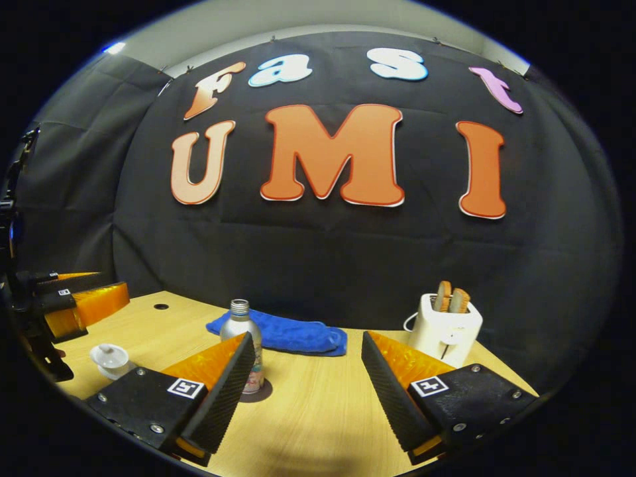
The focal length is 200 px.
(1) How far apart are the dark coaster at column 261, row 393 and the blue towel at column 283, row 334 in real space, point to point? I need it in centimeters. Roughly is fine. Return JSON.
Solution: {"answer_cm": 17}
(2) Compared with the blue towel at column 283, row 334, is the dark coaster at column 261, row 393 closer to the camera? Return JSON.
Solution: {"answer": true}
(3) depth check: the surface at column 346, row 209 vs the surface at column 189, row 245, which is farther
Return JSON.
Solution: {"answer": "surface at column 189, row 245"}
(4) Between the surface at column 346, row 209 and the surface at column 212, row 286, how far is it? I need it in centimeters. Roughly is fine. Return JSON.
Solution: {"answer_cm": 48}
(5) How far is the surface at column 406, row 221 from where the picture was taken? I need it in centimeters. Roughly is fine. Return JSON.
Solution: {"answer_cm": 43}
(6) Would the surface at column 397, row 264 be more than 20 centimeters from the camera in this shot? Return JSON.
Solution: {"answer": true}
